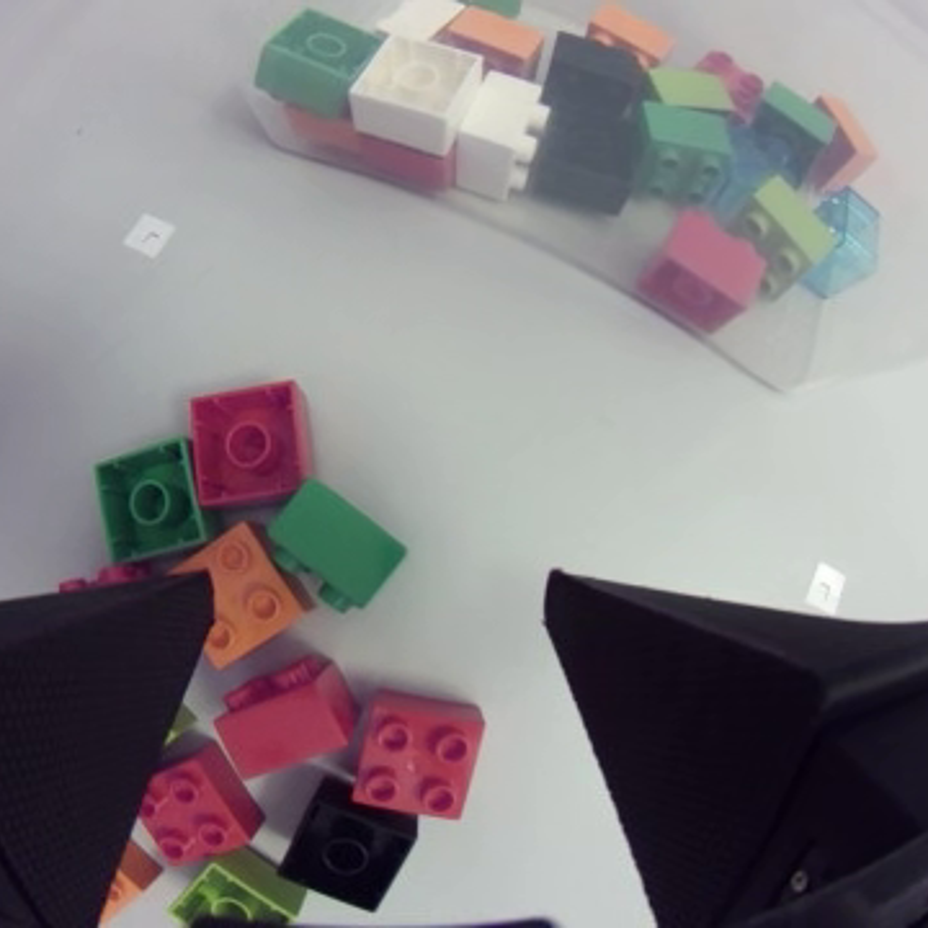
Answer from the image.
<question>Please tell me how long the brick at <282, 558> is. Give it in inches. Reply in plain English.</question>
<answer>Measured end to end, the brick at <282, 558> is approximately 1.3 inches.</answer>
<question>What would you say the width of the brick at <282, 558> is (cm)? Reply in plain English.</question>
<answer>The span of the brick at <282, 558> from edge to edge is 2.1 centimetres.</answer>
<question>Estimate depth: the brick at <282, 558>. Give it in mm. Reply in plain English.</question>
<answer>The estimated depth of the brick at <282, 558> from the camera is 148 millimetres.</answer>
